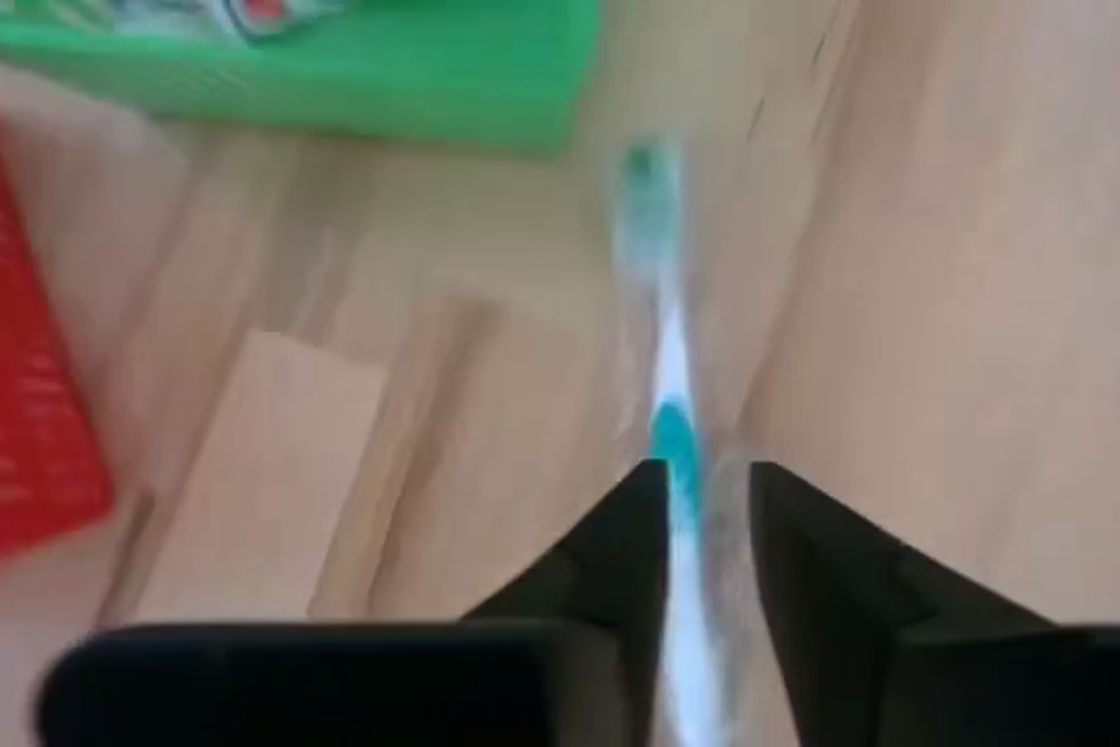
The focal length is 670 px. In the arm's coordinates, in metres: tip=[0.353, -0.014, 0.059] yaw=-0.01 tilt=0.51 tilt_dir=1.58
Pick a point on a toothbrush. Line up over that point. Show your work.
Toothbrush: pixel (660, 395)
Spot straight below the gripper: (693, 493)
Gap right in the picture ≈ -0.008 m
Gap up in the picture ≈ 0.026 m
Picture right, in the arm's axes = (cos(yaw), sin(yaw)) = (cos(-0.01), sin(-0.01)) = (1.000, -0.010)
Picture up, in the arm's axes = (-sin(yaw), cos(yaw)) = (0.010, 1.000)
Move = gap right × picture right + gap up × picture up = -0.008 × (1.000, -0.010) + 0.026 × (0.010, 1.000) = (-0.008, 0.026) m
Target = tip + move = (0.353, -0.014) + (-0.008, 0.026) = (0.345, 0.012) m
Length of the move = √((-0.008)² + 0.026²) = 0.027 m
Lined up to begin with (within 0.02 m)? 0.027 ≥ 0.02, so no
